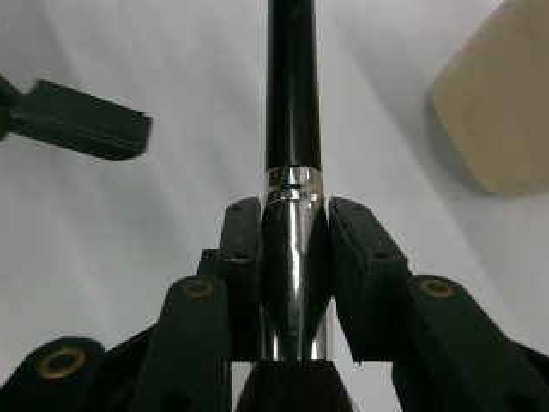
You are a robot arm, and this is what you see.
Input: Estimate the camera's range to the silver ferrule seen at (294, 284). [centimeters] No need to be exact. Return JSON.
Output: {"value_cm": 8}
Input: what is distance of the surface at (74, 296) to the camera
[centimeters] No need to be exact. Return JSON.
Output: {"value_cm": 20}
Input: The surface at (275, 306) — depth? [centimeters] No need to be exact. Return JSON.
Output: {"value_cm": 8}
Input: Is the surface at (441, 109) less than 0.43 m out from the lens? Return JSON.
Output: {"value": true}
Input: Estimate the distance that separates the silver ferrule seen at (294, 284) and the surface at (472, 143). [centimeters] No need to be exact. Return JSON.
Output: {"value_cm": 15}
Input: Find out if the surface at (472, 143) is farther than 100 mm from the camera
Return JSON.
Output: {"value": true}
